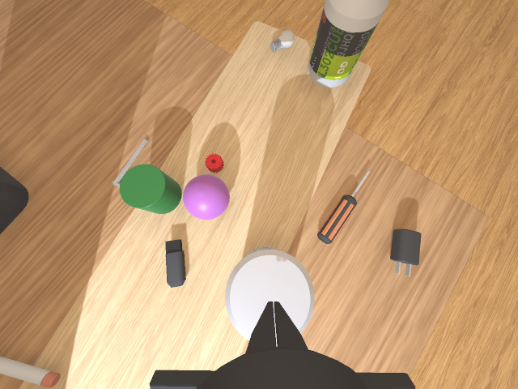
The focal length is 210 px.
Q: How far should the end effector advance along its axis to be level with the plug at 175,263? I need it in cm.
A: 11.1 cm.
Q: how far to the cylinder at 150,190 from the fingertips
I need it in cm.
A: 18.4 cm.
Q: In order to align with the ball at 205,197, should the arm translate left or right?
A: Left.
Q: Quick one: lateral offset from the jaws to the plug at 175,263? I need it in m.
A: Left: 0.113 m.
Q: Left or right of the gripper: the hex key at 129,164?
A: Left.
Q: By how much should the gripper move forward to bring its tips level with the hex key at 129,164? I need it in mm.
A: 187 mm.
